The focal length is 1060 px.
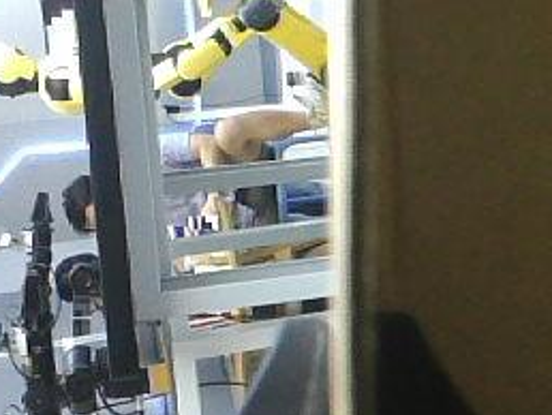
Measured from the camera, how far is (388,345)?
108mm

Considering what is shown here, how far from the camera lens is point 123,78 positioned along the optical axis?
4.853 ft

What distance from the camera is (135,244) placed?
1.564 meters

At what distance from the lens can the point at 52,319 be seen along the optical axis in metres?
1.829

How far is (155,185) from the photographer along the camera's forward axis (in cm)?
154.0

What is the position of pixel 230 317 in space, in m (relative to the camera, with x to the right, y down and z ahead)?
(-0.071, 0.171, 1.682)

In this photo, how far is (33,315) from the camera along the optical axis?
184.1cm

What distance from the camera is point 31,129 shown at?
4.991 meters

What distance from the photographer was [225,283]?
5.305 ft

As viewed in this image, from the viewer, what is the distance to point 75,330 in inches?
73.52
